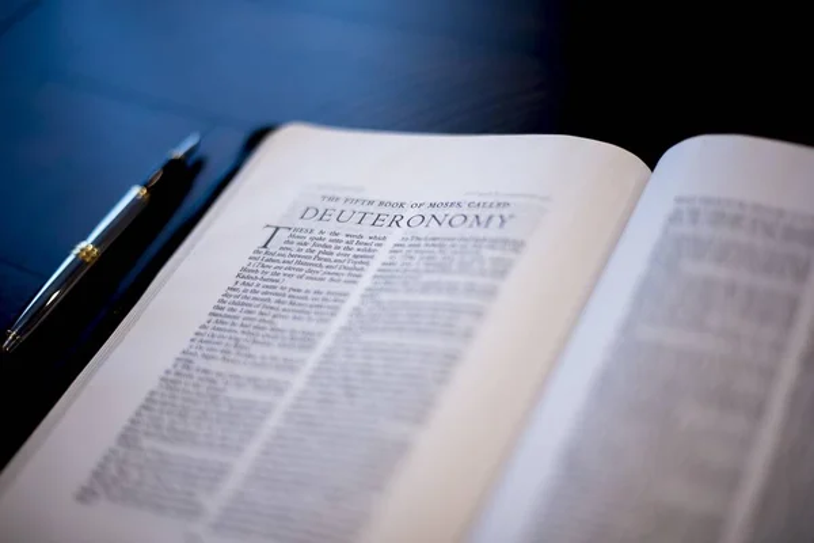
Operator: Pixel (381, 159) further away than pixel (596, 325)? Answer yes or no.
Robot: Yes.
Operator: Depth estimate for the pen barrel near (118, 219), please. [inches] A rough figure will do.
Robot: ~23 inches.
Operator: How far off is pixel (452, 167) from whoever took this picture, in inches? A rough figure will do.
Robot: ~23 inches.
Operator: Based on this photo, what's the distance between pixel (130, 280) and pixel (452, 167), in inches? A rough figure will do.
Robot: ~6 inches.
Operator: From pixel (596, 325), how far is the pen barrel near (118, 219), in inches? A rough figure will do.
Robot: ~9 inches.
